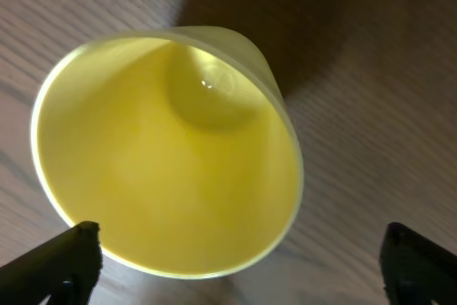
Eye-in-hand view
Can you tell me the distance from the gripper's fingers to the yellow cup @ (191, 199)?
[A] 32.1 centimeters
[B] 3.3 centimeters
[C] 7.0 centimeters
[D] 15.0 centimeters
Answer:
[B] 3.3 centimeters
